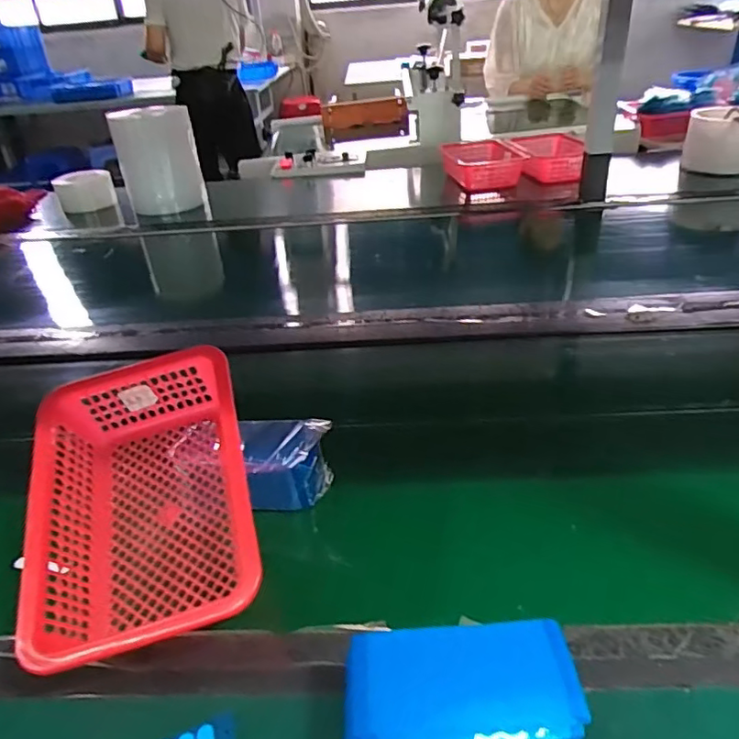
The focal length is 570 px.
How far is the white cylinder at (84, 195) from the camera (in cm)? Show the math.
Endpoints: (54, 192), (116, 192)
Physical size ≈ 13.4 cm
Size in the image = 116 - 54 = 62 px
Depth = focal length × physical size / size in the image = 570 × 13.4 / 62 = 123.2 cm
